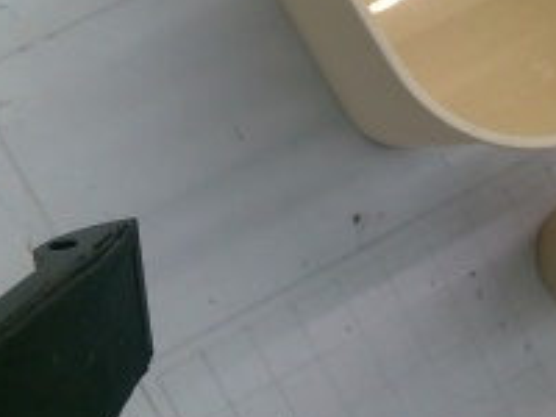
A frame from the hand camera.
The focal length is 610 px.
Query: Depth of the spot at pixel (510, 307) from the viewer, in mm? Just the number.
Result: 236
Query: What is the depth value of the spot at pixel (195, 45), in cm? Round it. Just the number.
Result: 24
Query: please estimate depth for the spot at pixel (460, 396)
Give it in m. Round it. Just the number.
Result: 0.24
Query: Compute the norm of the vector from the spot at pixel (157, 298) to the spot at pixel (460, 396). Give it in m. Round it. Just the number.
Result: 0.13
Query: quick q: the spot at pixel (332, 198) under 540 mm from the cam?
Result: Yes.
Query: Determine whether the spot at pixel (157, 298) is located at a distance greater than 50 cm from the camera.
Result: No.
